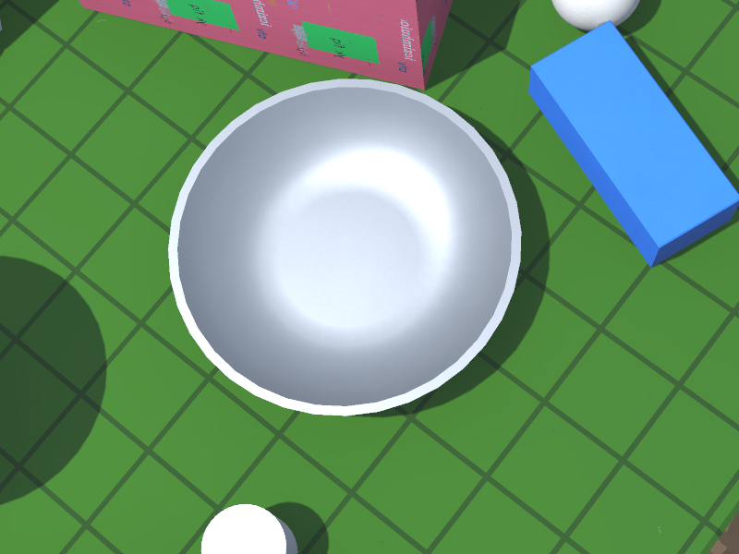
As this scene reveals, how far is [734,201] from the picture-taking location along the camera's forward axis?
399 mm

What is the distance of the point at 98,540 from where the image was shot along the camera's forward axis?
1.334 feet

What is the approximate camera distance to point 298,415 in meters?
0.413

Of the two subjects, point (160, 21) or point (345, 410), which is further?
point (160, 21)

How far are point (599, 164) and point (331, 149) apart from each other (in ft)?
0.297

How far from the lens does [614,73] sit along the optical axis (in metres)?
0.414

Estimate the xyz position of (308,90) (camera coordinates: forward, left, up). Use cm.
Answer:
(42.0, 2.0, 6.2)

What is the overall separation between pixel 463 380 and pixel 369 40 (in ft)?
0.380

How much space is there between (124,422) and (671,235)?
18.7 cm

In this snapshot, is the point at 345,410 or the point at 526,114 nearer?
the point at 345,410

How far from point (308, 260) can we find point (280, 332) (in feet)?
0.087

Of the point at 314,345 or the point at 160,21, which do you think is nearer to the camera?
the point at 314,345

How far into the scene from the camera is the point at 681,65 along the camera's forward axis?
1.433 feet

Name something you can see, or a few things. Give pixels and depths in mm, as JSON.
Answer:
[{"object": "block", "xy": [632, 143], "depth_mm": 407}]

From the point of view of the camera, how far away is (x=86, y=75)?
0.455 meters

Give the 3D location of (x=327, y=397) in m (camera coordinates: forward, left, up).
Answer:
(0.395, 0.013, -0.038)

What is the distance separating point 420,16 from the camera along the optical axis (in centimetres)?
39.6

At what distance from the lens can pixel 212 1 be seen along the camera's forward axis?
0.424 meters
